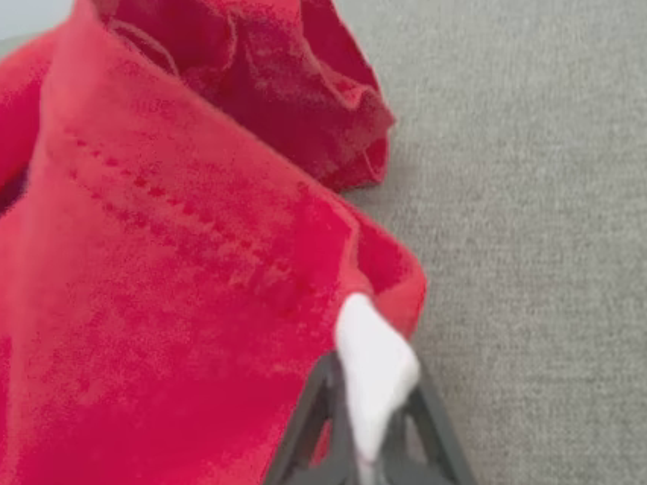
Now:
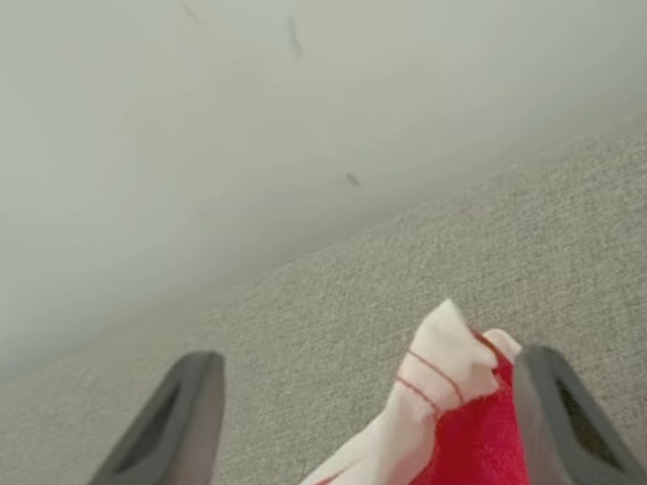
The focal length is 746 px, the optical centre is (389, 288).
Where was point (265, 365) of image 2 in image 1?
hidden
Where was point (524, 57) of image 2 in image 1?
out of view
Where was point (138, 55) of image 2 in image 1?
out of view
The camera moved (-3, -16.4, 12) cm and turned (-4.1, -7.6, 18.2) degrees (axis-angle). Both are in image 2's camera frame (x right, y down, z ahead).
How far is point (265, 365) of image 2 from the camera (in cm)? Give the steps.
Same point in image 1: hidden, so can't triangulate
Estimated depth ≈ 23.1 cm
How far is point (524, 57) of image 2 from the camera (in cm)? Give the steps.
Same point in image 1: out of view, so can't triangulate
Estimated depth ≈ 35.4 cm
